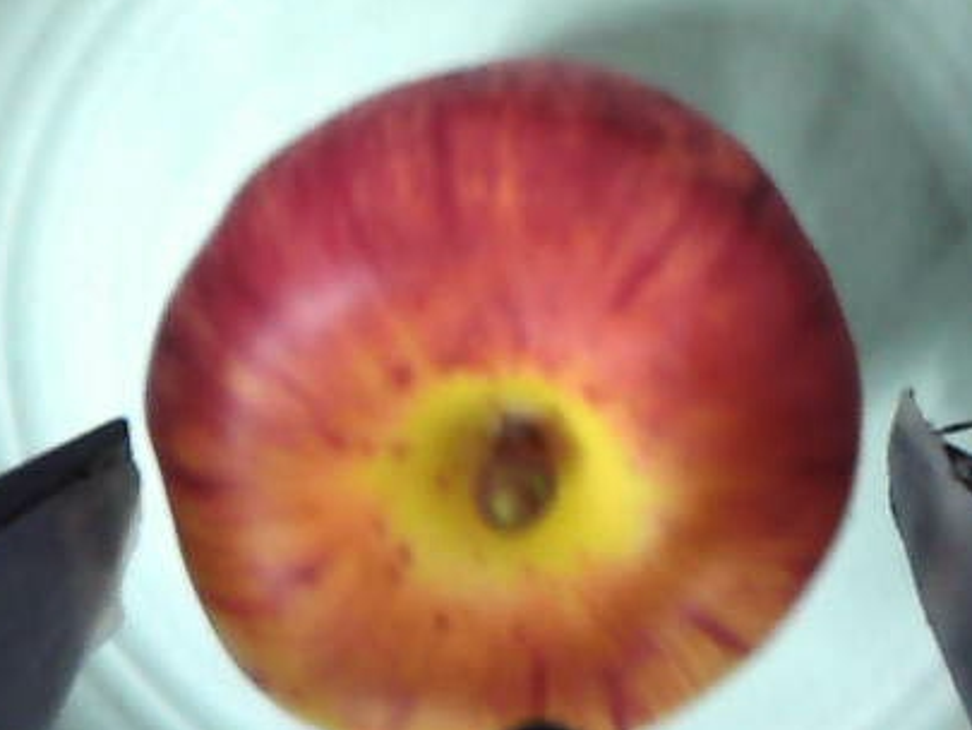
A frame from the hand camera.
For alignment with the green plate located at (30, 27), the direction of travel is left.
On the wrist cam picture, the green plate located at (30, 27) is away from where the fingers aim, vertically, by 45 millimeters up.
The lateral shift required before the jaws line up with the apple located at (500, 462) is 2 millimeters to the left.
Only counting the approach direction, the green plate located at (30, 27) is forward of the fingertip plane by 37 millimeters.
